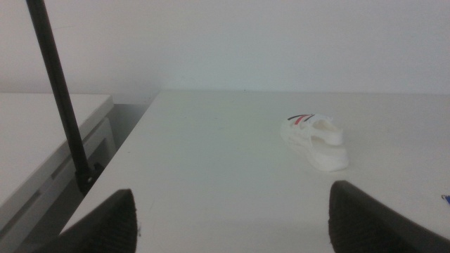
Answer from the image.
1. What is the length of the shoe at its widest or tallest, whichever is longer?
about 4.0 in
2. how wide would u say the shoe is
about 2.2 in
3. I'd like the distance from the camera to the black pole.
about 16.8 in
4. Find the depth of the shoe.
about 16.5 in
